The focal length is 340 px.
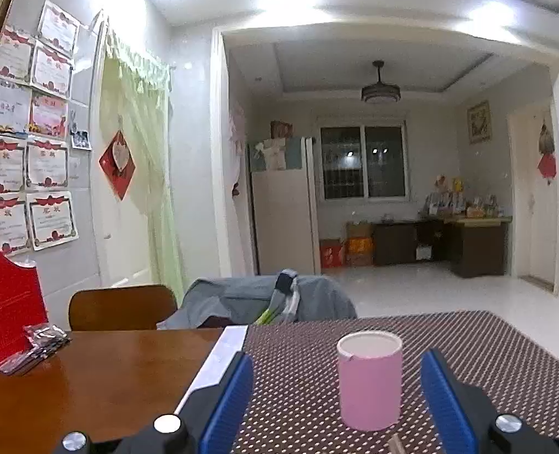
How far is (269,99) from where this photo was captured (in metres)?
4.417

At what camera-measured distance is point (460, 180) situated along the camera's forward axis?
4548 millimetres

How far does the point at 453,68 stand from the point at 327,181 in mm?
2372

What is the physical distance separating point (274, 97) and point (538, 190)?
3.515 meters

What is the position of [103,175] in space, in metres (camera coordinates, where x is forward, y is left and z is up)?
(1.646, 0.959, 0.301)

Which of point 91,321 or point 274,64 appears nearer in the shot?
point 91,321

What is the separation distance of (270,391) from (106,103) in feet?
5.473

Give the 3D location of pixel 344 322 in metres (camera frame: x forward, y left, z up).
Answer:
(0.730, -0.144, -0.215)

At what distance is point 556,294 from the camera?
7.925 ft

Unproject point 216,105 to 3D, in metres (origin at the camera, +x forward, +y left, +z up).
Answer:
(2.293, 0.469, 0.865)

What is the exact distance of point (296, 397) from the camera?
450mm

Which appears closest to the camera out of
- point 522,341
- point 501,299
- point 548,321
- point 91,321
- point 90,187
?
point 522,341

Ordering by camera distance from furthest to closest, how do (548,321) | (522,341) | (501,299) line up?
(501,299) → (548,321) → (522,341)

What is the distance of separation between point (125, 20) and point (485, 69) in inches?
142.93

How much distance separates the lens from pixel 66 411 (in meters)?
0.416

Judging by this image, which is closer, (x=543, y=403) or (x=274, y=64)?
(x=543, y=403)

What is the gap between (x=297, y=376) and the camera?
511 mm

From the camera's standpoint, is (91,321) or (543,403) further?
(91,321)

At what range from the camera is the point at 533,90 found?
2652mm

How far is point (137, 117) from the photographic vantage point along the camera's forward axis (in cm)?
182.8

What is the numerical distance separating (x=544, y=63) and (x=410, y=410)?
3.446 m

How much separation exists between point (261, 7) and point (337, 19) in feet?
1.863

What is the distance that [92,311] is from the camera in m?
0.957
